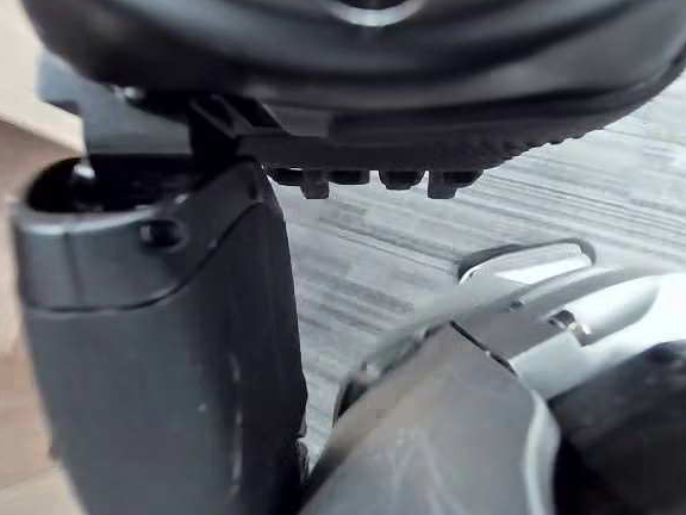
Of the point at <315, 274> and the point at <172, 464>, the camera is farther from the point at <315, 274>.
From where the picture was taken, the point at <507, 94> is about 5.0 centimetres away.
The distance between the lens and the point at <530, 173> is 59.1 centimetres.
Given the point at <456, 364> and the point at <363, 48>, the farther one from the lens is the point at <456, 364>.
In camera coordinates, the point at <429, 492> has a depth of 4.9 centimetres.
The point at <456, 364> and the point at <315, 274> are 59.5 centimetres apart.
